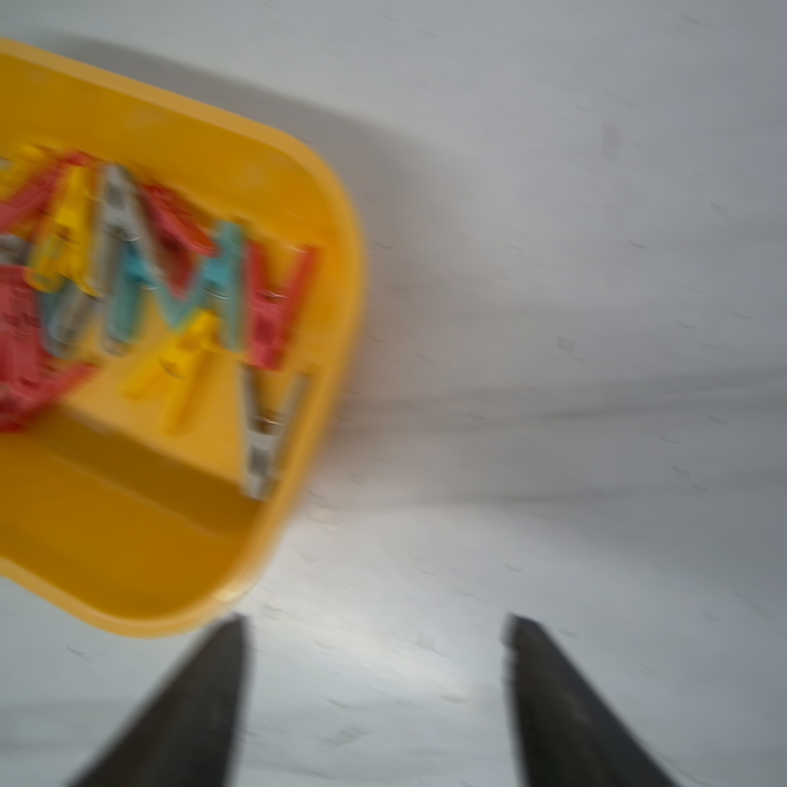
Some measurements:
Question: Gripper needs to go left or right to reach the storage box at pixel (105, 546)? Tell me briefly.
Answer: Left for the storage box at pixel (105, 546).

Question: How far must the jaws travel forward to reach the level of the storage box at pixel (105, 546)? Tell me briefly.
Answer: About 2.8 inches, forward only.

